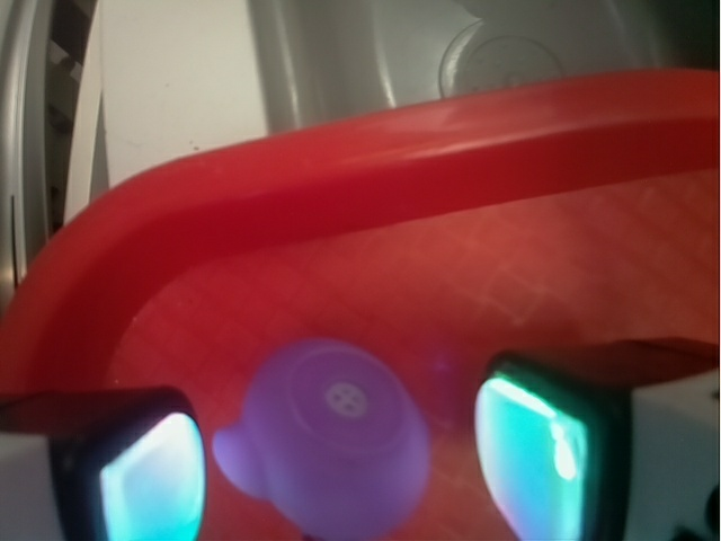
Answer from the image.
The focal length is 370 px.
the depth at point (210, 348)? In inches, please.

3.1 in

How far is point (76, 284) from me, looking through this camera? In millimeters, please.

68 mm

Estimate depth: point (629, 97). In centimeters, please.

6.0 cm

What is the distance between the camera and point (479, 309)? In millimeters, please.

73 mm

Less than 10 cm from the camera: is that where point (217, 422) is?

Yes

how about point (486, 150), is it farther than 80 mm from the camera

No

